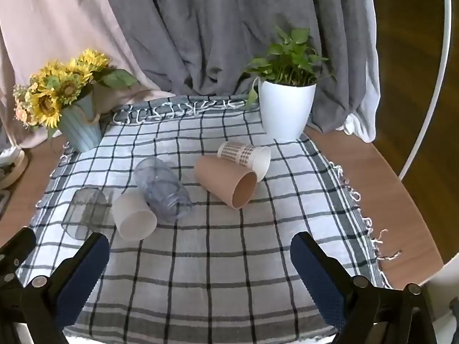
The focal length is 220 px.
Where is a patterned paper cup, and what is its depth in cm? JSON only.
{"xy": [251, 157], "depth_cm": 40.9}
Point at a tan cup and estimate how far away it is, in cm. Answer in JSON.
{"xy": [231, 181], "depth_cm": 36.4}
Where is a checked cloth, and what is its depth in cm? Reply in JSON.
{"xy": [213, 282], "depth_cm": 30.6}
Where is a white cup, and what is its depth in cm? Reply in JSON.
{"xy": [134, 219], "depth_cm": 34.5}
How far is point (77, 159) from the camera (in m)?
0.58
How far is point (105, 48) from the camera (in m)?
0.53
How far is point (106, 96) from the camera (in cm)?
62.8
